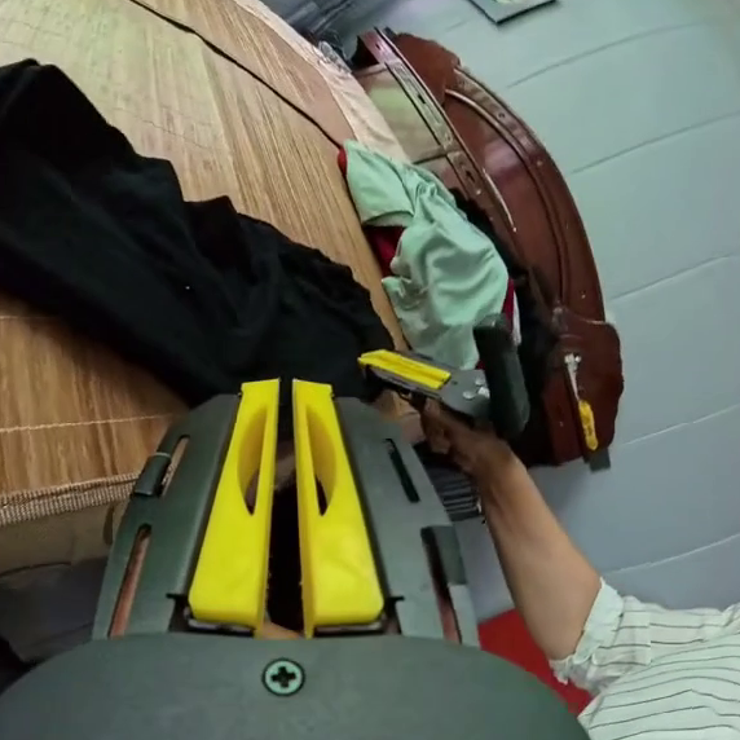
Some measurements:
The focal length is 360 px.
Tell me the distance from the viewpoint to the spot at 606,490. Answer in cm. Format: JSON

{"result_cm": 160.7}

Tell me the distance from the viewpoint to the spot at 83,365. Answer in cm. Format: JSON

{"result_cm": 20.3}

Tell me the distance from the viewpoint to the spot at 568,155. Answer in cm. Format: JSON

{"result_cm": 162.5}

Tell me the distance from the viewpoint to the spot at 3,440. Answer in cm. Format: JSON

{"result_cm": 13.7}

